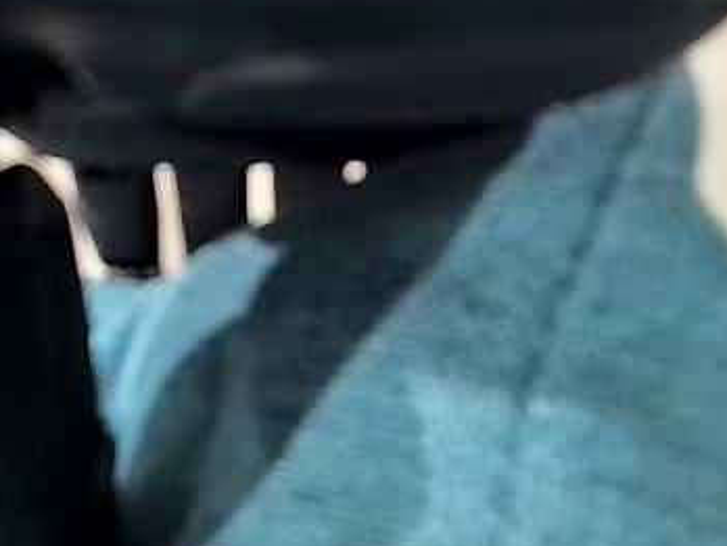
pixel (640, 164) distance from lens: 3.5 inches
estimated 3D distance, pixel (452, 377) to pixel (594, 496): 0.9 inches
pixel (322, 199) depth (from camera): 3.5 inches
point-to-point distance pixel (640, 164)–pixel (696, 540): 2.0 inches
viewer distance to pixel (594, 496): 3.3 inches
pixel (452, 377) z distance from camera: 3.3 inches
